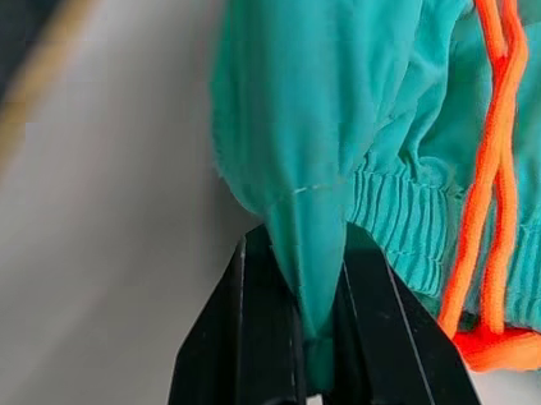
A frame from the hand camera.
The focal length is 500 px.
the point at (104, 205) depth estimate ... 5.0 in.
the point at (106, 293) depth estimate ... 4.7 in.
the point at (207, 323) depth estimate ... 2.6 in.
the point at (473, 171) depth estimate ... 4.3 in.
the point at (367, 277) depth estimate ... 2.7 in.
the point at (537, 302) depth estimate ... 4.1 in.
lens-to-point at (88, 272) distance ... 4.8 in.
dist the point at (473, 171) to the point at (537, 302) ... 1.2 in.
